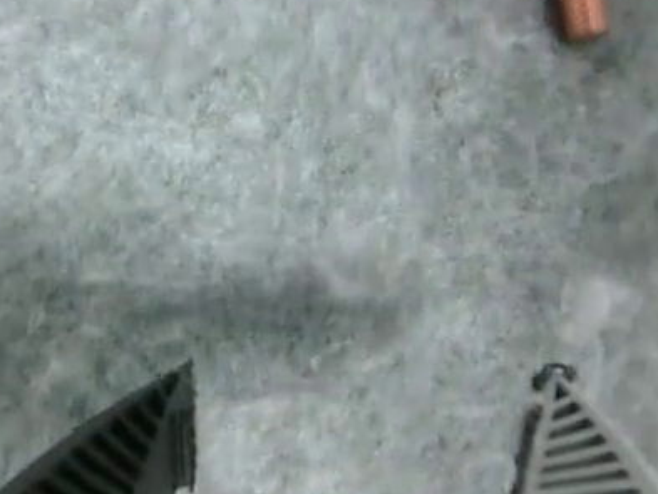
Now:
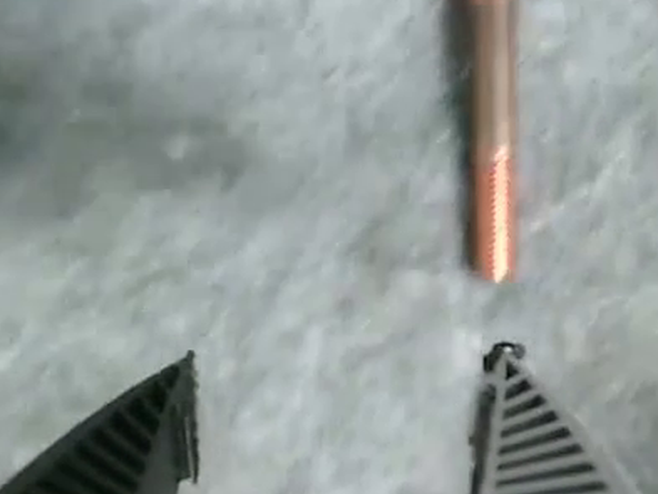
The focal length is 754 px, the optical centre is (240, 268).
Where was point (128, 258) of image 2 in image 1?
[185, 58]
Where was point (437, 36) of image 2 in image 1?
out of view
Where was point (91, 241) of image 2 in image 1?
[144, 44]
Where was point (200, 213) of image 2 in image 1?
[257, 4]
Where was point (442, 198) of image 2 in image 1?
out of view
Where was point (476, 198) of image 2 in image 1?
out of view
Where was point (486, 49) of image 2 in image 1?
out of view
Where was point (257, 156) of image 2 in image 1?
out of view
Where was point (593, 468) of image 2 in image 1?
on the gripper
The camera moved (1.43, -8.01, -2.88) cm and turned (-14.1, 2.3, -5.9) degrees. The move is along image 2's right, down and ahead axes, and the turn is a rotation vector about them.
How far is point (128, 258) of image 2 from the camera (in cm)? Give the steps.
In image 1: (185, 58)
Lens distortion: small
Corrected for the turn = (185, 58) rotated by (14.1, -2.3, 5.9) degrees = (181, -169)
Disparity in y = -169 - 258 = -427 px
Pixels from centre = -169 - 268 = -437 px
Depth = (focal length * move down - pixels from centre * move ahead) / disparity = (754 * (-8.01) - (-437) * (-2.88)) / (-427) = (-6039.54 - 1258.56) / (-427) = -7298.1 / (-427) = 17.1 cm
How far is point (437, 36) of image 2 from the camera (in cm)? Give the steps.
In image 1: out of view, so can't triangulate
Estimated depth ~ 16.6 cm
